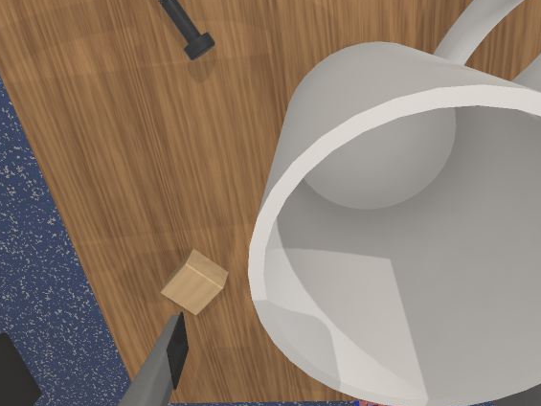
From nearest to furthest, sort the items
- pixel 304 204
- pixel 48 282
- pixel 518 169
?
1. pixel 518 169
2. pixel 304 204
3. pixel 48 282

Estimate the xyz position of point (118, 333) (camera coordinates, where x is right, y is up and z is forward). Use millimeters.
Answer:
(-87, -75, 221)

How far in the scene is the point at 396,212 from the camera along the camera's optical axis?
0.510 ft

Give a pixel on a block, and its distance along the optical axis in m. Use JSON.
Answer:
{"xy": [194, 282], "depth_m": 0.180}

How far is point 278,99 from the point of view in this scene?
150 mm

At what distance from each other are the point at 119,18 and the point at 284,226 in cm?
10.4

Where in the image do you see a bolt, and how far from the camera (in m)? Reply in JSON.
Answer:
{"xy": [175, 12], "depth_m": 0.131}

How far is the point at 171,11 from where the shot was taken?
0.431 ft

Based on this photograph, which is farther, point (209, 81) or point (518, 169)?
point (209, 81)

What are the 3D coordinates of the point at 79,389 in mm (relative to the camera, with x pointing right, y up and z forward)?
(-852, -834, 1733)

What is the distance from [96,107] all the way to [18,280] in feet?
5.290

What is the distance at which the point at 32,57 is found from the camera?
15.3cm

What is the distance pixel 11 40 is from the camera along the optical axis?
0.494 ft

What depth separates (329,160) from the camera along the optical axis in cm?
15.5

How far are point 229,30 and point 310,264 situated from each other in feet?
0.303

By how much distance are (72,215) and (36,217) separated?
1.343 metres

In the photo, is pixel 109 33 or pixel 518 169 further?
pixel 109 33

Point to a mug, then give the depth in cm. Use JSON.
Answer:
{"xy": [433, 215], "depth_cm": 13.9}

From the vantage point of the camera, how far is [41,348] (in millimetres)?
1632

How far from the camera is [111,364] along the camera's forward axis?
163.6 cm
